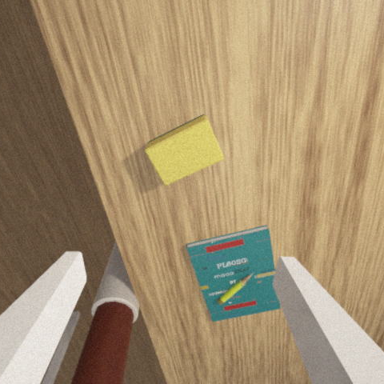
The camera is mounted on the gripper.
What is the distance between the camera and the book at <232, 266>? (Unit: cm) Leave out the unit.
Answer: 42.7
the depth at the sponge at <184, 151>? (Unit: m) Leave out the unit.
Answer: 0.298
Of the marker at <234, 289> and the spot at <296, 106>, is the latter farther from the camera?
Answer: Nope.
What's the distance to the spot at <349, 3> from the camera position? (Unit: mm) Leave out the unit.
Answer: 272
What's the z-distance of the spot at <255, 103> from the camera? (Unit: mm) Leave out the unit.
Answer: 314
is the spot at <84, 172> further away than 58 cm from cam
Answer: Yep.
